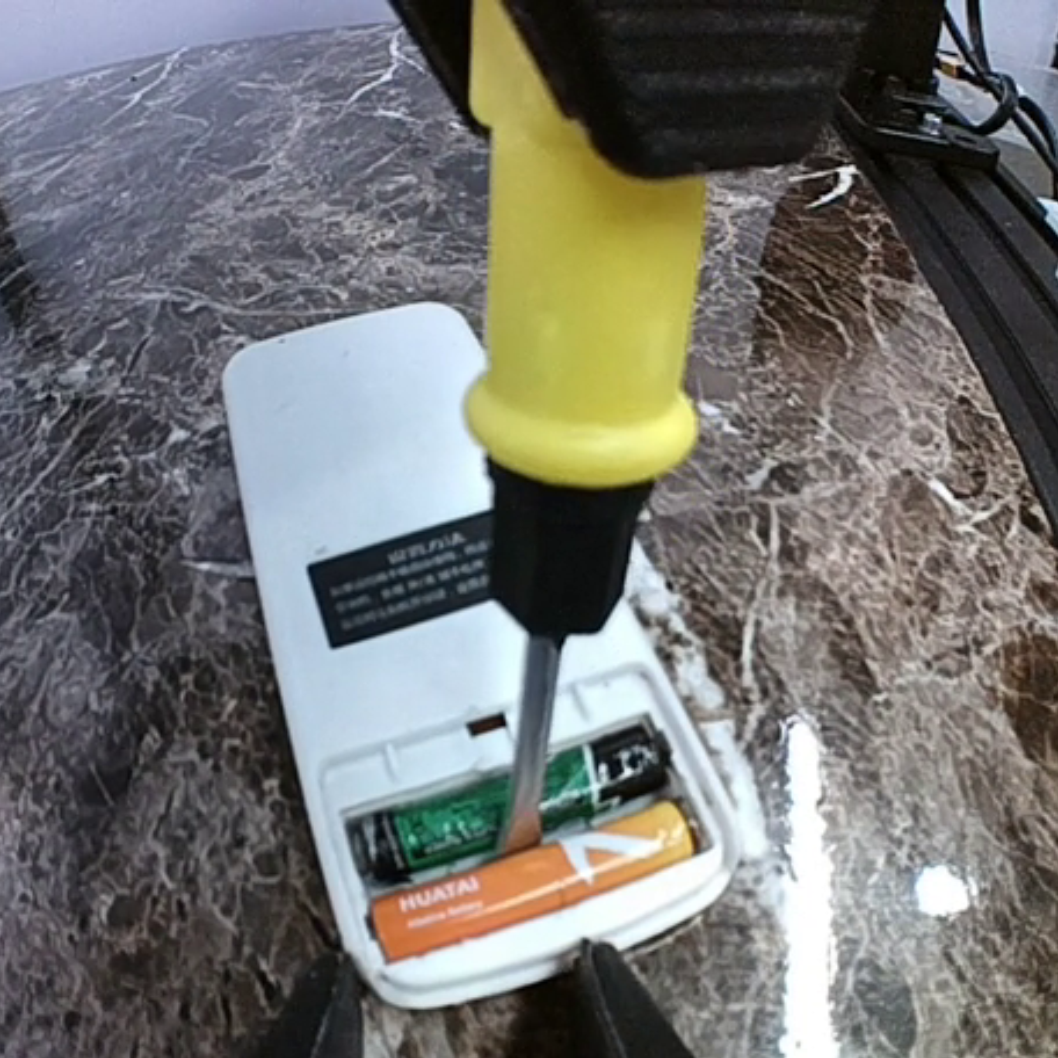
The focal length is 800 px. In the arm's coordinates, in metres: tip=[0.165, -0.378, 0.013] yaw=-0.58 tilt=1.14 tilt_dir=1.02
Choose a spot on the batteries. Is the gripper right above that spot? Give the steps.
Batteries: at (539, 887)
Spot straight below the gripper: (468, 982)
Offset right in the image ≈ 0.009 m
Offset up in the image ≈ 0.010 m
Image right, in the arm's axes = (cos(yaw), sin(yaw)) = (cos(-0.58), sin(-0.58)) = (0.836, -0.548)
Image up, in the arm's axes = (-sin(yaw), cos(yaw)) = (0.548, 0.836)
Move = offset right × image right + offset up × image up = 0.009 × (0.836, -0.548) + 0.010 × (0.548, 0.836) = (0.013, 0.003) m
Goal = tip + move = (0.165, -0.378) + (0.013, 0.003) = (0.178, -0.375) m
Length of the move = √(0.013² + 0.003²) = 0.013 m
Lined up (within 0.02 m)? 0.013 < 0.02, so yes
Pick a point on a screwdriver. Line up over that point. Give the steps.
Screwdriver: at (585, 305)
Spot straight below the gripper: (468, 982)
Offset right in the image ≈ 0.014 m
Offset up in the image ≈ 0.026 m
Image right, in the arm's axes = (cos(yaw), sin(yaw)) = (cos(-0.58), sin(-0.58)) = (0.836, -0.548)
Image up, in the arm's axes = (-sin(yaw), cos(yaw)) = (0.548, 0.836)
Move = offset right × image right + offset up × image up = 0.014 × (0.836, -0.548) + 0.026 × (0.548, 0.836) = (0.026, 0.014) m
Goal = tip + move = (0.165, -0.378) + (0.026, 0.014) = (0.191, -0.364) m
Length of the move = √(0.026² + 0.014²) = 0.030 m
Lined up already (within 0.02 m)? 0.030 ≥ 0.02, so no
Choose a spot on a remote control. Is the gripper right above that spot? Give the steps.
Remote control: at (358, 428)
Spot straight below the gripper: (468, 982)
Offset right in the image ≈ -0.017 m
Offset up in the image ≈ 0.089 m
Image right, in the arm's axes = (cos(yaw), sin(yaw)) = (cos(-0.58), sin(-0.58)) = (0.836, -0.548)
Image up, in the arm's axes = (-sin(yaw), cos(yaw)) = (0.548, 0.836)
Move = offset right × image right + offset up × image up = -0.017 × (0.836, -0.548) + 0.089 × (0.548, 0.836) = (0.035, 0.084) m
Goal = tip + move = (0.165, -0.378) + (0.035, 0.084) = (0.200, -0.294) m
Length of the move = √(0.035² + 0.084²) = 0.091 m
Lined up (within 0.02 m)? 0.091 ≥ 0.02, so no
